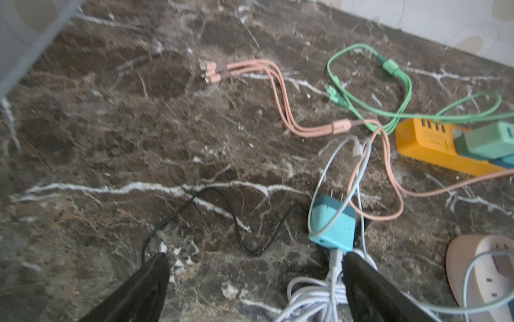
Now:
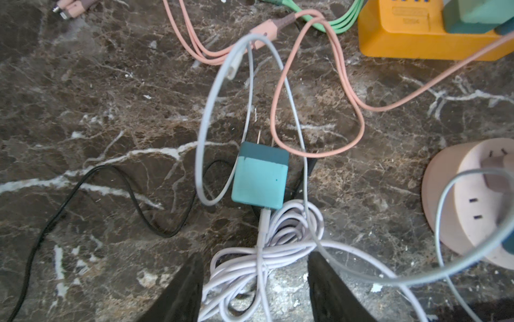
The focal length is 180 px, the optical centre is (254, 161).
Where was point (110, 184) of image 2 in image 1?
[214, 202]
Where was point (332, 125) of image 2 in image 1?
[378, 197]
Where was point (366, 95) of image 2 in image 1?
[401, 181]
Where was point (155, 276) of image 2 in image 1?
[236, 290]
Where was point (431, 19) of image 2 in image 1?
[447, 144]
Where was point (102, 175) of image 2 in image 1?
[210, 193]
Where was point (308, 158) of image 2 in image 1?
[364, 218]
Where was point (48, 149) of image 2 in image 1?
[174, 164]
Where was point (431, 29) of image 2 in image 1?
[447, 150]
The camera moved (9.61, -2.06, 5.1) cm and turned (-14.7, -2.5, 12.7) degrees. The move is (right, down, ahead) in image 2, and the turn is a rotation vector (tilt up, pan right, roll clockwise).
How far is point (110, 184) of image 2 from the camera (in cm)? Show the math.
Same point in image 1: (214, 202)
Lens distortion: small
With the camera's turn undone = (214, 202) rotated by (14.7, 2.5, -12.7) degrees = (228, 162)
Parallax in x = 228 - 110 = 118 px
Pixels from centre = 228 - 254 = -26 px
Depth = (focal length * move right - pixels from centre * move ahead) / parallax = (180 * 9.61 - (-26) * 5.1) / 118 = (1729.8 - (-132.6)) / 118 = 1862.4 / 118 = 15.8 cm
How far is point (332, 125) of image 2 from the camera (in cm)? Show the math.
Same point in image 1: (378, 197)
Lens distortion: small
With the camera's turn undone = (378, 197) rotated by (14.7, 2.5, -12.7) degrees = (390, 121)
Parallax in x = 390 - 332 = 58 px
Pixels from centre = 390 - 254 = 136 px
Depth = (focal length * move right - pixels from centre * move ahead) / parallax = (180 * 9.61 - 136 * 5.1) / 58 = (1729.8 - 693.6) / 58 = 1036.2 / 58 = 17.9 cm
